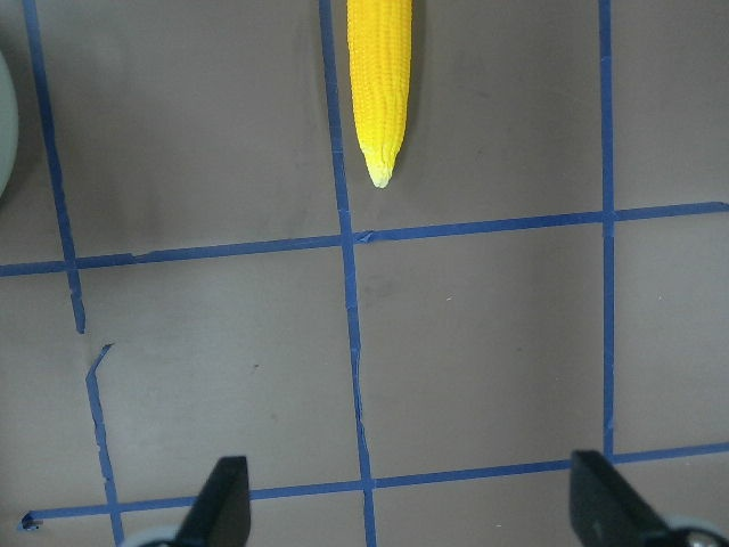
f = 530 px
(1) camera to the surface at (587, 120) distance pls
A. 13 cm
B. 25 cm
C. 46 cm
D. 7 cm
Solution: C
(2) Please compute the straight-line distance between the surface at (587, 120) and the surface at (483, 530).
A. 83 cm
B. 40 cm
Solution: B
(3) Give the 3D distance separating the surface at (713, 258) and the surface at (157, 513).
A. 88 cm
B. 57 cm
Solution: B
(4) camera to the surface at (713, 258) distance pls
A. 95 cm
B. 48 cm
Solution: B
